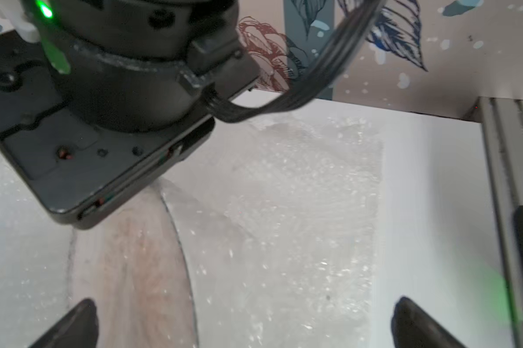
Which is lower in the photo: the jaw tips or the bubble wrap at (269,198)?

the jaw tips

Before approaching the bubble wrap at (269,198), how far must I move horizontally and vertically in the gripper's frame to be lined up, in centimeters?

right 3.1 cm / down 12.1 cm

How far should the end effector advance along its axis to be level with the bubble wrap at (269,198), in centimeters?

21.7 cm

